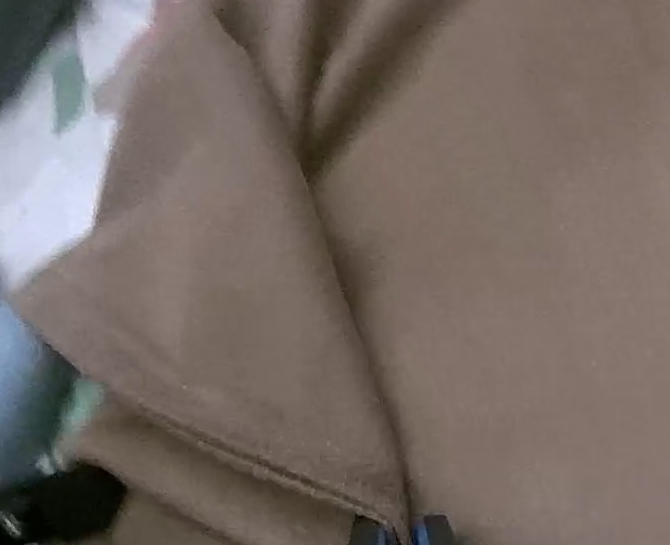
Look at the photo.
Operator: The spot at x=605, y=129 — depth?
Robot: roughly 7.4 inches
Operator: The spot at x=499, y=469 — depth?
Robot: roughly 6.2 inches
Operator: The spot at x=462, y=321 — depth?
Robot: roughly 7.1 inches
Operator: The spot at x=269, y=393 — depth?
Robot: roughly 6.5 inches
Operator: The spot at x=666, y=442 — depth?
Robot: roughly 5.7 inches
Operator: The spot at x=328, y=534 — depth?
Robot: roughly 5.9 inches
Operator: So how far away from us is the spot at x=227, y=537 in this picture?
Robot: roughly 6.4 inches
